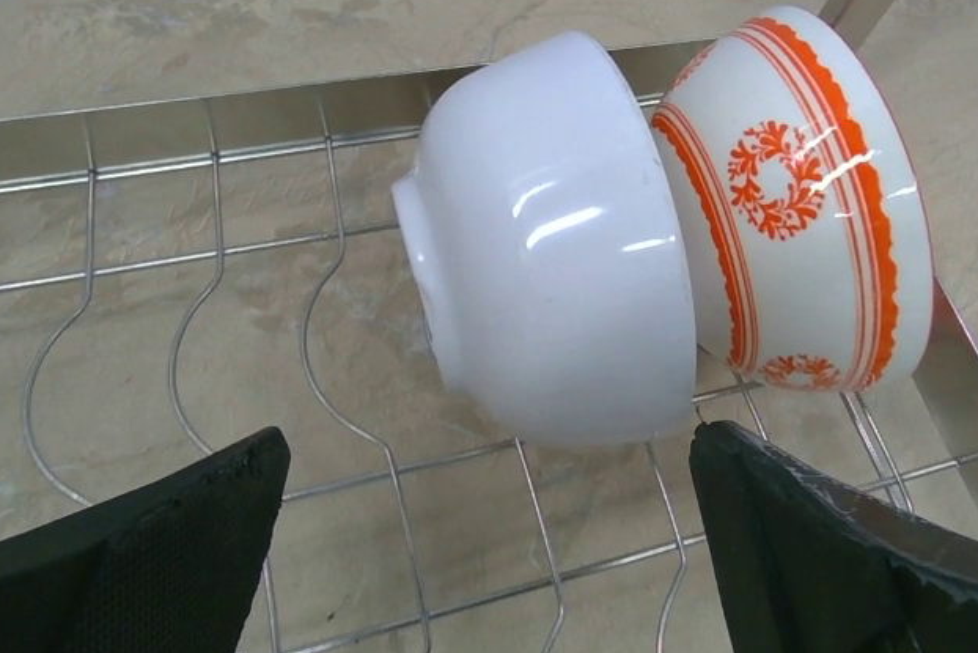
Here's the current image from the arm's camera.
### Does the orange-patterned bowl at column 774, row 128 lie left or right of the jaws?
From what I can see, right.

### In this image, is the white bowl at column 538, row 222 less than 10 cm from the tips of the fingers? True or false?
True.

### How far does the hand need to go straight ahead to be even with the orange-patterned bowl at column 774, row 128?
About 5.4 cm along the axis.

